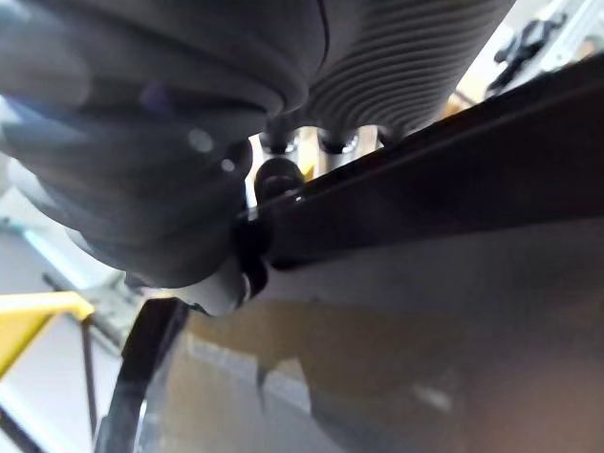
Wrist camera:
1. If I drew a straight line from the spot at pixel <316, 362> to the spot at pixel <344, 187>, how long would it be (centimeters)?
5.9cm.
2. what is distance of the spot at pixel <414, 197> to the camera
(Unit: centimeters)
7.3cm.
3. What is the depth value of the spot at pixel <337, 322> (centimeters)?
9.3cm.
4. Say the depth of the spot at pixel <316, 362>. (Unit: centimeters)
9.6cm.
